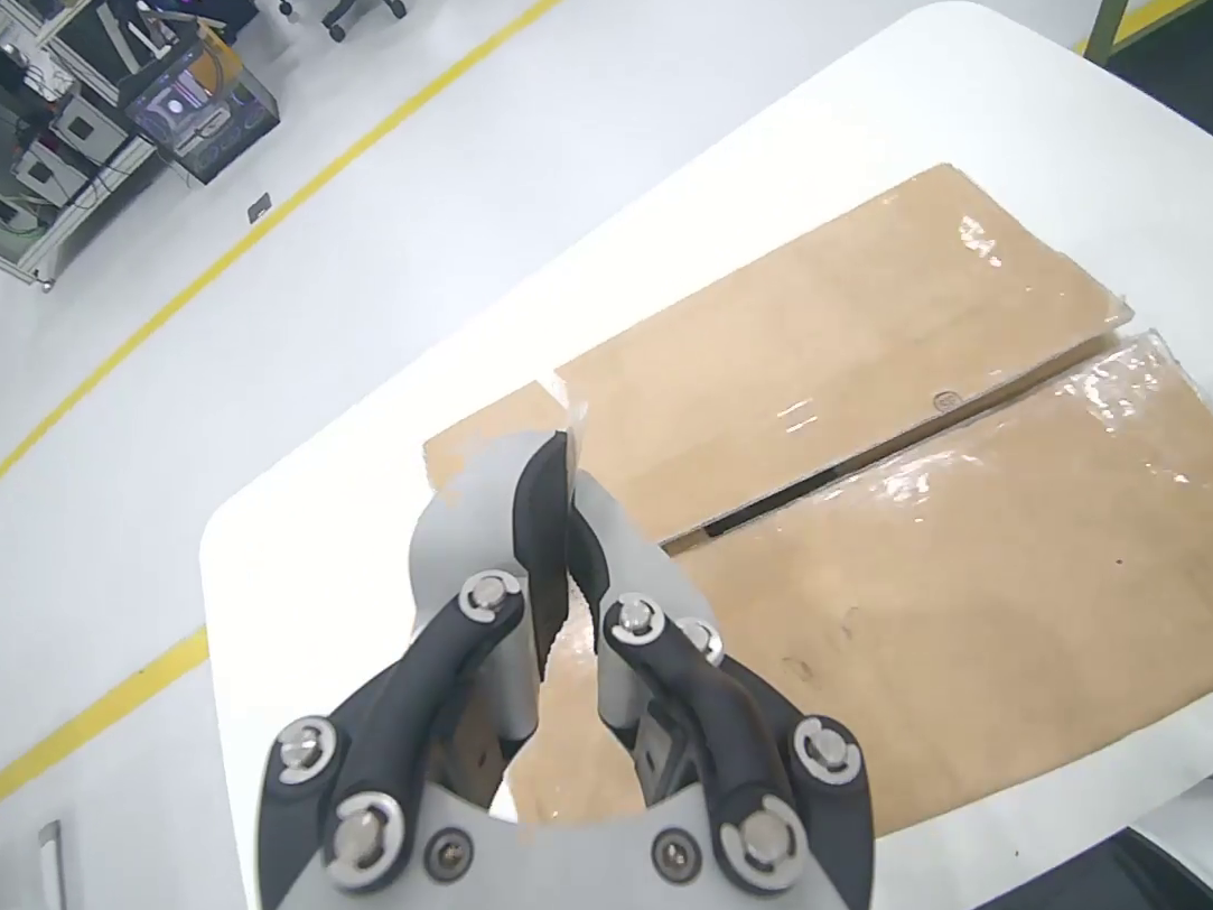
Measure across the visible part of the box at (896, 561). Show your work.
True size: about 24.2 cm
Edge pixels: (739, 271), (1016, 783)
Size in pixels = sqrt((1016 - 739)^2 + (783 - 271)^2) = 582 px
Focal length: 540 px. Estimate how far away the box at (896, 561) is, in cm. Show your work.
Depth = focal length * true size / size in pixels = 540 * 24.2 / 582 = 22.5 cm
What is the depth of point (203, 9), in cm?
281.4
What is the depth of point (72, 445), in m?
2.038
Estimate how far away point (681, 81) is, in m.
1.470
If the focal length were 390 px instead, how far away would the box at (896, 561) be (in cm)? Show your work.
Depth = focal length * true size / size in pixels = 390 * 24.2 / 582 = 16.2 cm
